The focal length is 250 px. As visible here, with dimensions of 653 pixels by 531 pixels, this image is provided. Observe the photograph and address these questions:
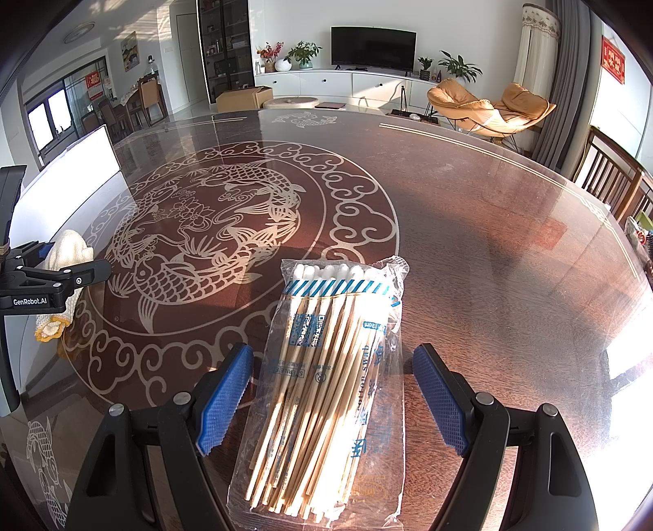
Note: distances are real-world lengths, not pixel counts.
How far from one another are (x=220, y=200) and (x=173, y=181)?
0.341ft

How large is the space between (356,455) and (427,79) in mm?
2918

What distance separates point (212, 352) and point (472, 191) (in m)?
0.264

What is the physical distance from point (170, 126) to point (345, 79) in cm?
236.9

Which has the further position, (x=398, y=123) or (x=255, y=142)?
(x=398, y=123)

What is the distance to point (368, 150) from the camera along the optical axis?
0.263m

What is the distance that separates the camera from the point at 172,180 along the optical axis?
24.0 cm

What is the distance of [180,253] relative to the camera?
163mm

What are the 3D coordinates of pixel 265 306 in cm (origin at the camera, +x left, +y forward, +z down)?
(3.7, 13.7, 1.5)

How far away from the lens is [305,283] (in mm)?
114

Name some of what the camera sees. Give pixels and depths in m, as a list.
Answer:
- table [469,213]: 0.193 m

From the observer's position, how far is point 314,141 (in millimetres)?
283

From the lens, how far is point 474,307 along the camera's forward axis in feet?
0.443

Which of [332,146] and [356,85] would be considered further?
[356,85]

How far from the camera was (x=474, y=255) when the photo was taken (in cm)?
16.2

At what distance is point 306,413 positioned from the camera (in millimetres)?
83

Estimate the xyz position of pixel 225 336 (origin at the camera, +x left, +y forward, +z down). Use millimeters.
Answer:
(57, 125, 30)

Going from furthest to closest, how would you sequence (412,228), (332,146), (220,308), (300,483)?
(332,146), (412,228), (220,308), (300,483)
